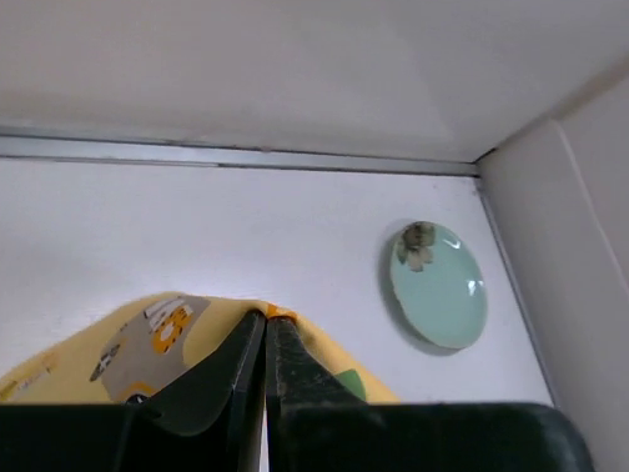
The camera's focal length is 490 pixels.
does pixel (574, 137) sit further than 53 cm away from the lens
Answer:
Yes
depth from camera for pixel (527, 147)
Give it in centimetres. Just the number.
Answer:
89.9
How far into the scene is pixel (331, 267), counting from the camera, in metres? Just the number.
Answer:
0.654
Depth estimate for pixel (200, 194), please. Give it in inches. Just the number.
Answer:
23.0
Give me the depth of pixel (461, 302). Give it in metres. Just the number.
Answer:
0.776
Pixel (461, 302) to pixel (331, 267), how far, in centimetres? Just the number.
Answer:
24.9
